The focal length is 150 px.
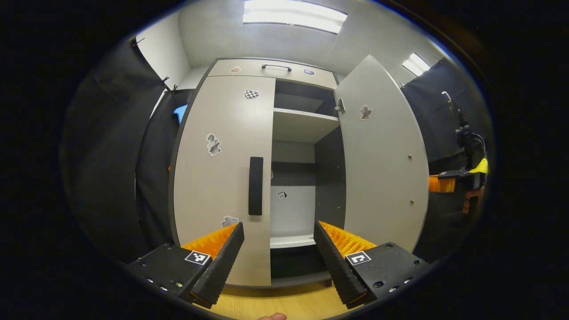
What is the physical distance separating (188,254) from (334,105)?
1.709ft

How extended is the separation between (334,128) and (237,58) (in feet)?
1.572

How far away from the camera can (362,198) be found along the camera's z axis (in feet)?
0.946

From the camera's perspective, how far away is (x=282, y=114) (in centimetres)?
37.4

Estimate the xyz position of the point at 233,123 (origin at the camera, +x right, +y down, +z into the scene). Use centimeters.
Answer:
(-12.4, -10.7, 31.9)

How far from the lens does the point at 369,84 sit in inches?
9.54

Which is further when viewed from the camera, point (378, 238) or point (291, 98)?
point (291, 98)

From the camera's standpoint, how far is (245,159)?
0.310 metres

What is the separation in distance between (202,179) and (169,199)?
109 mm

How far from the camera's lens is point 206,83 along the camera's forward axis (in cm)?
32.4

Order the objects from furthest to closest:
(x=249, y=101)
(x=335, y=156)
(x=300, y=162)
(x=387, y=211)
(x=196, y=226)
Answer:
(x=300, y=162)
(x=335, y=156)
(x=249, y=101)
(x=196, y=226)
(x=387, y=211)

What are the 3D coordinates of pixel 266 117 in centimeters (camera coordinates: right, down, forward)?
(-4.5, -12.9, 34.2)

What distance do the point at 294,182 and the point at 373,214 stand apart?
40.0cm

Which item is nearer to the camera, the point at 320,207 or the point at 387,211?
the point at 387,211

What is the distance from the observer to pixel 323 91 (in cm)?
43.9

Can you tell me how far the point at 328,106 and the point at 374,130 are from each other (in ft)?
0.874

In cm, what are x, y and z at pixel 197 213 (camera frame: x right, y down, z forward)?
(-19.5, 12.9, 25.8)

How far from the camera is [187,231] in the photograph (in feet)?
0.785

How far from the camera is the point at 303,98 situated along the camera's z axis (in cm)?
49.2

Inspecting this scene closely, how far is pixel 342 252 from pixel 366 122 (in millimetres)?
311

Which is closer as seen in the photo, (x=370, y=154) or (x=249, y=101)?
(x=370, y=154)

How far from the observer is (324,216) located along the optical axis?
19.66 inches

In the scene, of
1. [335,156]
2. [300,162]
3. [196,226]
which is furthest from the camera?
[300,162]
